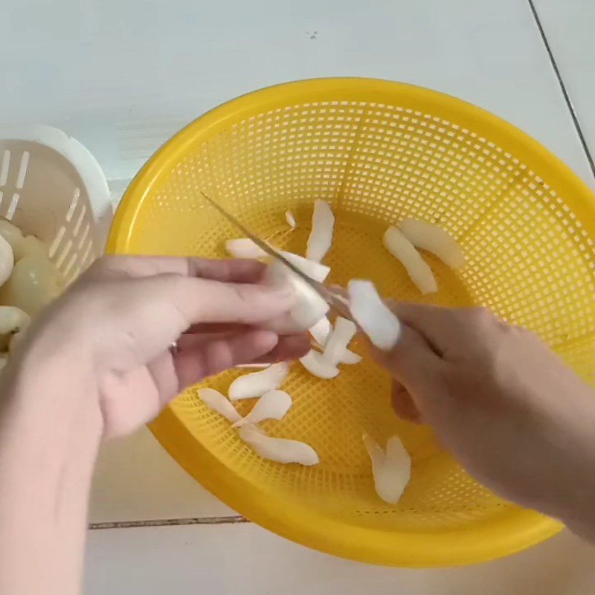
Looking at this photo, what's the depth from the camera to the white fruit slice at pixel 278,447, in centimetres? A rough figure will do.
71 cm
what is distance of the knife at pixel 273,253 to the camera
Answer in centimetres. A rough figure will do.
64 cm
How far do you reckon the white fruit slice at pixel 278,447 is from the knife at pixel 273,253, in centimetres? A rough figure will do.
15 cm
